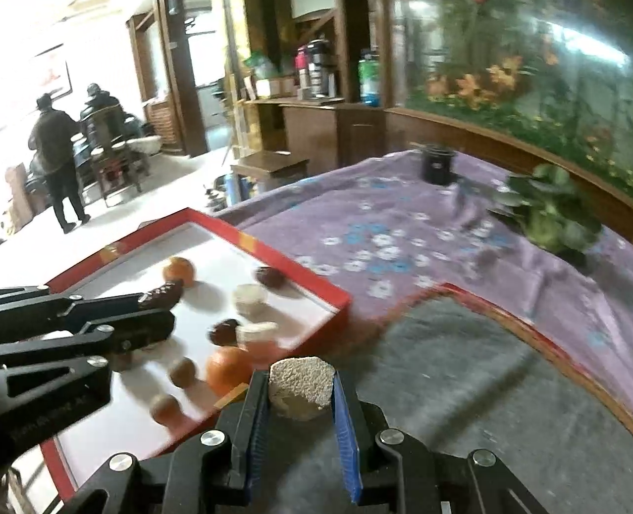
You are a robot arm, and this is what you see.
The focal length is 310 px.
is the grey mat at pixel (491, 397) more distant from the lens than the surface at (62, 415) Yes
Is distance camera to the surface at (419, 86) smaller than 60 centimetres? No
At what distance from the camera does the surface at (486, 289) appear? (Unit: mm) That's 282 millimetres.
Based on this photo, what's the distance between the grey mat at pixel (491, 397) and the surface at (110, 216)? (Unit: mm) About 2915 millimetres.
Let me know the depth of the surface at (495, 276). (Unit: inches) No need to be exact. 12 inches.
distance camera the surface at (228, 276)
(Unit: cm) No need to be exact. About 29 centimetres.
